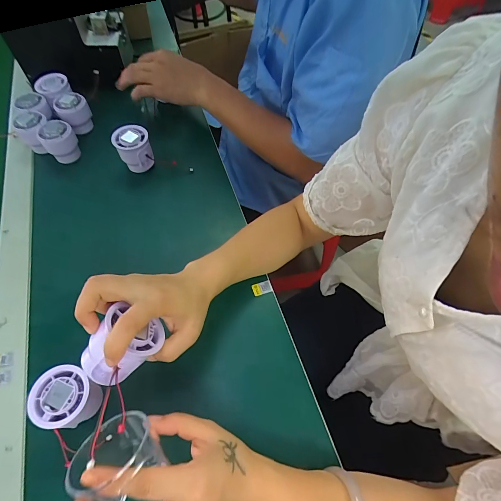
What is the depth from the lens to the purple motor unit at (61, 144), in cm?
48.6
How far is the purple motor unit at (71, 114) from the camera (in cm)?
51.6
